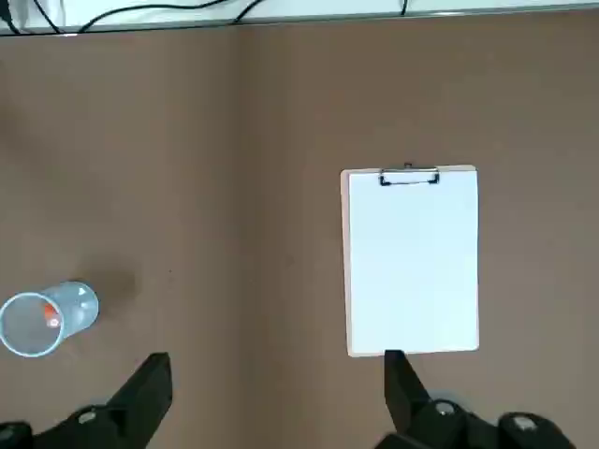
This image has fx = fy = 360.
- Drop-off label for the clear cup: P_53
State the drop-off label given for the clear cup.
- The drop-off label for the clear cup is P_53.
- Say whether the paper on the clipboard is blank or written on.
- Blank
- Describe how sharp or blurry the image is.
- The image is fairly clear, though a little soft in fine detail.
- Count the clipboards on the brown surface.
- One clipboard
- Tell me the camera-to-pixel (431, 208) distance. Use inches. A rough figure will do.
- 24 inches
